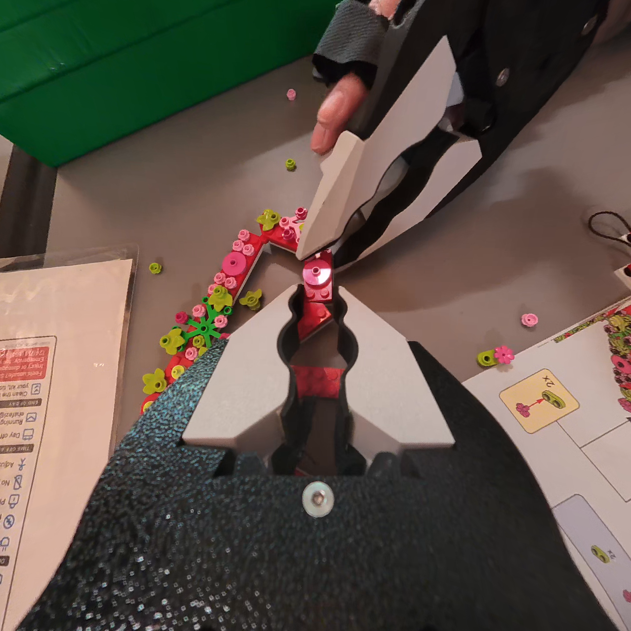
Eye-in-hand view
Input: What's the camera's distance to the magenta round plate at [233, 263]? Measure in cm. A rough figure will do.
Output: 17 centimetres.
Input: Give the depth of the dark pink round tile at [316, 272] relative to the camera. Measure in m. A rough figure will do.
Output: 0.15 metres.
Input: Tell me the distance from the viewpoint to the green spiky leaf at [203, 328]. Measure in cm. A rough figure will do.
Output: 16 centimetres.
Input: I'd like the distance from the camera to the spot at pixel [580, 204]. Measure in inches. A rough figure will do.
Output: 7 inches.
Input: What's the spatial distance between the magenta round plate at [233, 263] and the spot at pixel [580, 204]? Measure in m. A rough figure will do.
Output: 0.23 metres.
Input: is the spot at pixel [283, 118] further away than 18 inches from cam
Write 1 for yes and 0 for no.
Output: 0
